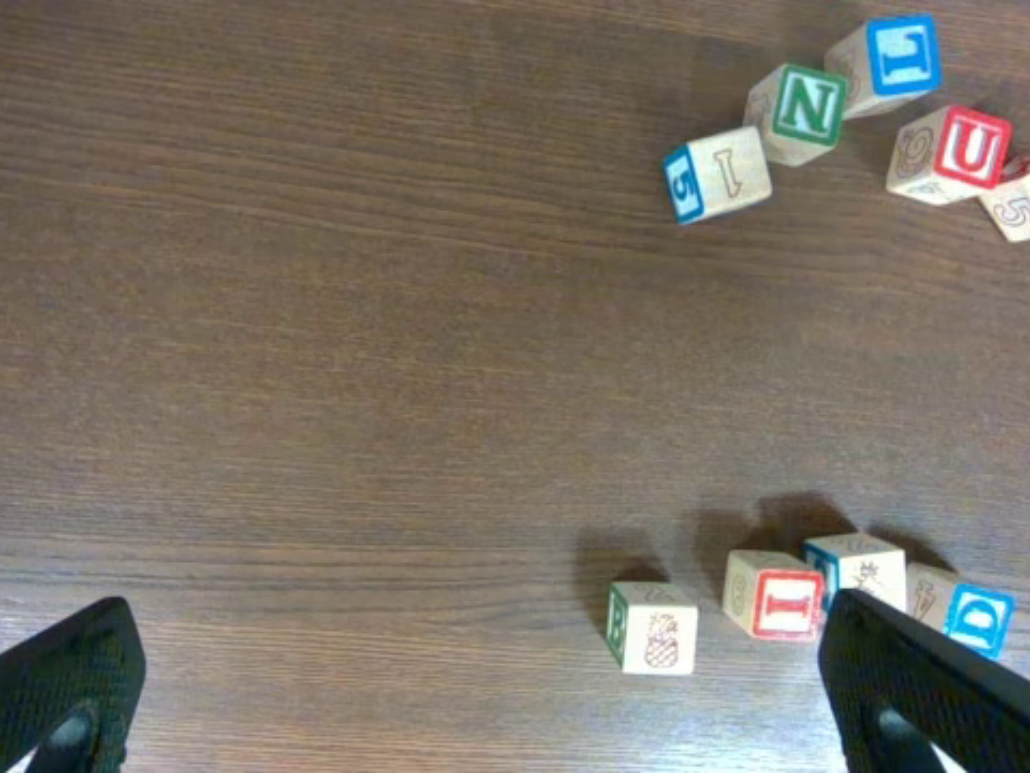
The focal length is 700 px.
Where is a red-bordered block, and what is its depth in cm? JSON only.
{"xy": [788, 598], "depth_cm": 29.7}
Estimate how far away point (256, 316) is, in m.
0.301
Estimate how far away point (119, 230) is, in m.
0.294
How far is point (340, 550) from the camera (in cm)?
30.9
